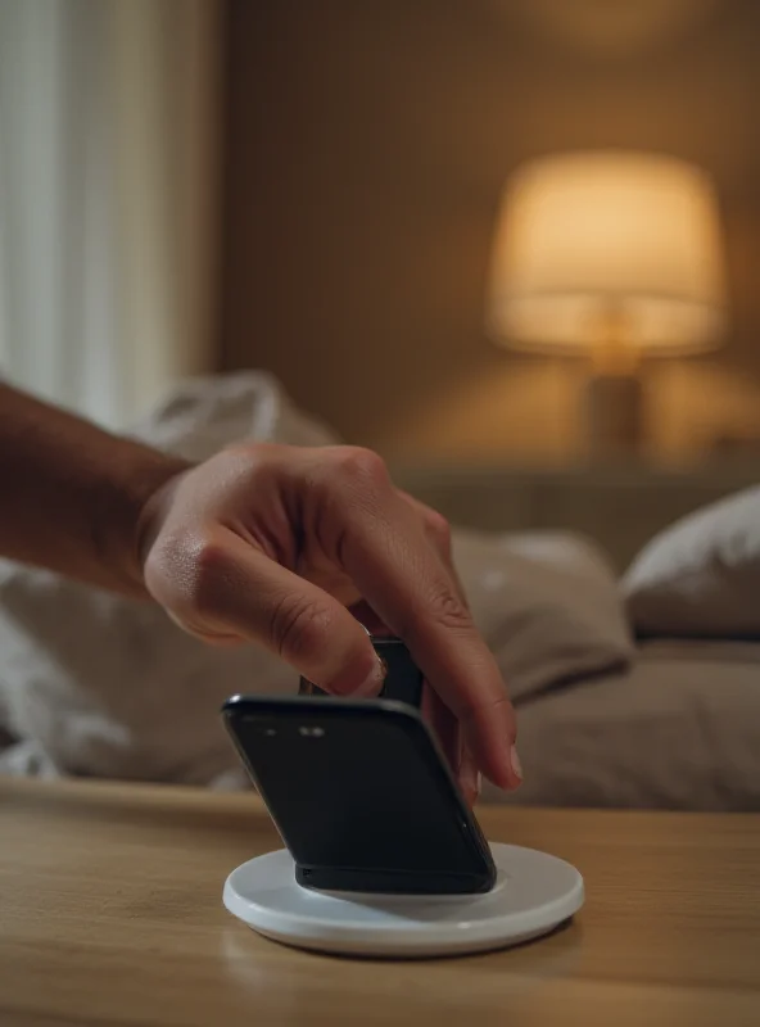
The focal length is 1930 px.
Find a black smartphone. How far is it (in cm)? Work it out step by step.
Location: (361, 796)
Edge pixels: (230, 699), (489, 888)
Apparent span = sqrt((489 - 230)^2 + (888 - 699)^2) = 321 px
True span ≈ 10.4 cm
Depth = focal length * true span / apparent span = 1930 * 10.4 / 321 = 62.5 cm
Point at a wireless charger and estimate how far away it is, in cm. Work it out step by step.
Location: (406, 915)
Edge pixels: (231, 910), (580, 905)
Apparent span = sqrt((580 - 231)^2 + (910 - 905)^2) = 349 px
True span ≈ 11.2 cm
Depth = focal length * true span / apparent span = 1930 * 11.2 / 349 = 61.9 cm
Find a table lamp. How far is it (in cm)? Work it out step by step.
Location: (609, 272)
Edge pixels: (601, 152), (619, 452)
Apparent span = sqrt((619 - 601)^2 + (452 - 152)^2) = 301 px
True span ≈ 37.5 cm
Depth = focal length * true span / apparent span = 1930 * 37.5 / 301 = 240.4 cm
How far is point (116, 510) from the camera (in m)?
0.82
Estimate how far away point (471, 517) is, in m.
1.85
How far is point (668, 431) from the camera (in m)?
2.79
